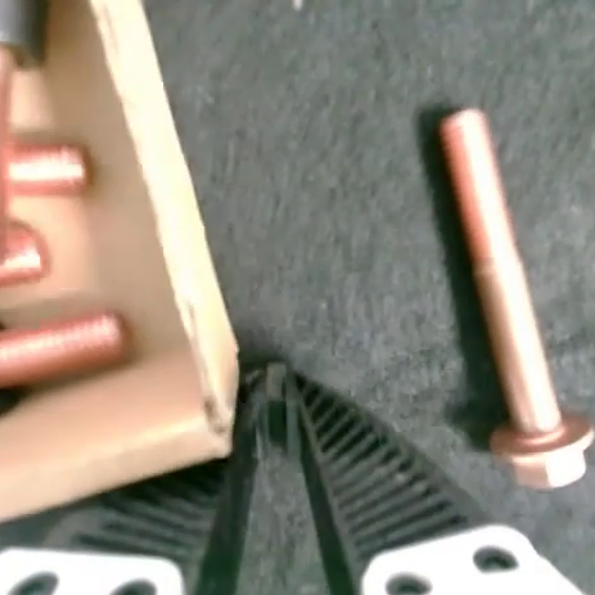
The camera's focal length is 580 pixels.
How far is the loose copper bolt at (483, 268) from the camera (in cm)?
13.5
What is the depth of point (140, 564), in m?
0.074
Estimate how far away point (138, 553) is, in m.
0.079
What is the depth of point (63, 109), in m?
0.125
